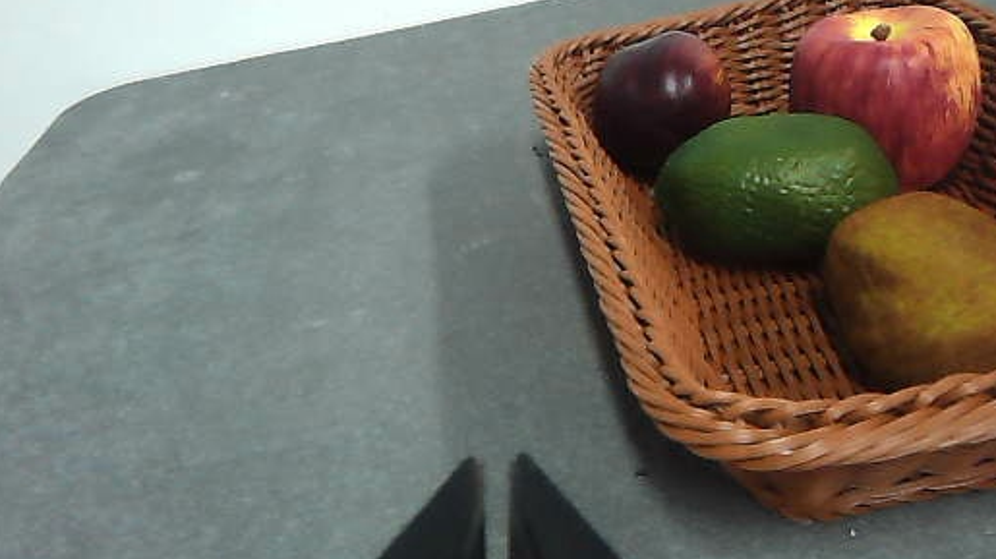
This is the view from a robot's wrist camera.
- Tell me which of the yellowish fruit and the red apple is more distant from the lens.
= red apple
- Tell me which of the green fruit and the dark plum is more distant from the lens.
= dark plum
- Check whether the width of the green fruit is under 3 cm.
= No
